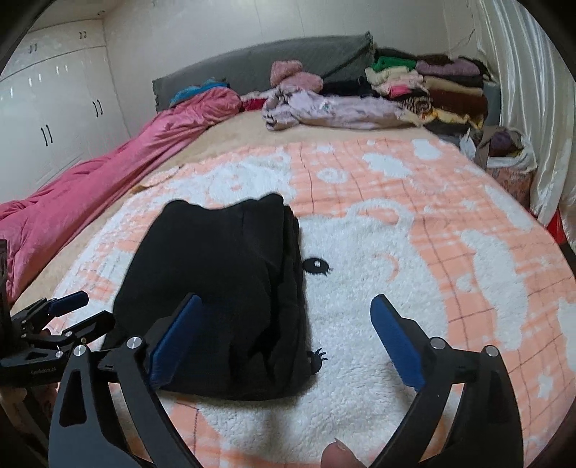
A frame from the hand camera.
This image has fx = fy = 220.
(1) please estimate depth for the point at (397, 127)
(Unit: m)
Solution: The camera is 0.641 metres from the point at (397, 127).
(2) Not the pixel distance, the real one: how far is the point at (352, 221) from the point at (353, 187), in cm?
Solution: Looks like 9.9 centimetres.
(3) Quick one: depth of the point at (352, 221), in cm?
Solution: I'd say 28.5 centimetres.
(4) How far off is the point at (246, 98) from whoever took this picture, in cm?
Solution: The camera is 145.8 centimetres from the point at (246, 98).
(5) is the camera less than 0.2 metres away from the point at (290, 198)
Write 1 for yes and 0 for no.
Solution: 0
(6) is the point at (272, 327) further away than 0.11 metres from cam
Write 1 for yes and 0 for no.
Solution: 1
